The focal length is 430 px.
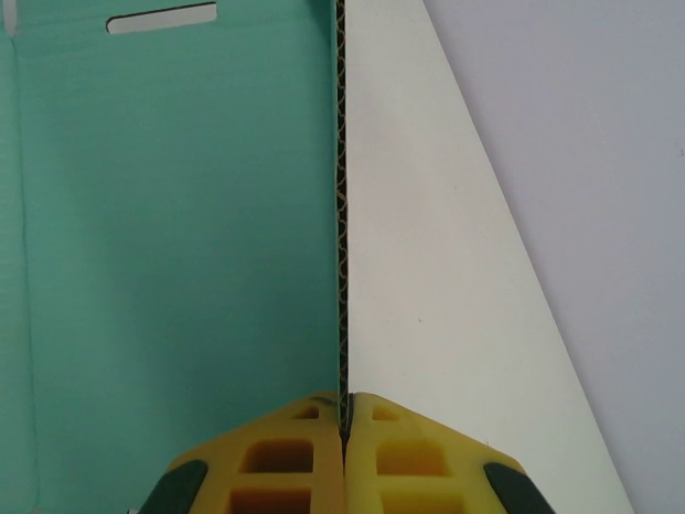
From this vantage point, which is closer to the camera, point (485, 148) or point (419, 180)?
point (419, 180)

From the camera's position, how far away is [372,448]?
0.069 metres

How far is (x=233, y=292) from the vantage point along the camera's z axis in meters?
0.164

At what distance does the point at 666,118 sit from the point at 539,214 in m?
0.151

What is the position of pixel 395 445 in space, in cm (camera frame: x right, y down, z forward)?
(0.9, 3.1, 7.1)

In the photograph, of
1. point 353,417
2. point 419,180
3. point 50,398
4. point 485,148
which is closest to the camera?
point 353,417

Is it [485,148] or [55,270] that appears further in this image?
[485,148]

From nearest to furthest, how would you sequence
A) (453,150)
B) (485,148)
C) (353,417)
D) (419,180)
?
(353,417)
(419,180)
(453,150)
(485,148)

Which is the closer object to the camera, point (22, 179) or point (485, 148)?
point (22, 179)

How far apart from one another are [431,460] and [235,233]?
11.7 centimetres

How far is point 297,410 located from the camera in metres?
0.082

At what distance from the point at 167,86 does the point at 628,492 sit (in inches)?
27.63

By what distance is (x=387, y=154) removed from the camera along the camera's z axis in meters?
0.368

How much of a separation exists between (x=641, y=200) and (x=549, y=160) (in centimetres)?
9.9

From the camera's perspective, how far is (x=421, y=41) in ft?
1.547

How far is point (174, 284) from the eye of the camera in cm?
16.6

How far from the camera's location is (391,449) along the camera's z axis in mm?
71

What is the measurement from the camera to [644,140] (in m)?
0.417

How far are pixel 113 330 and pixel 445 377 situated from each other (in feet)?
0.839

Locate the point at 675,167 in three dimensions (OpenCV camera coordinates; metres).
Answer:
(0.322, -0.087, 0.409)

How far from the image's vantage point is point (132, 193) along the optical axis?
0.168 metres

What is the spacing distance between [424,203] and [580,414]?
13.77 inches

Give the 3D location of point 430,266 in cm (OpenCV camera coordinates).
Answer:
(7.6, 0.8, 37.1)
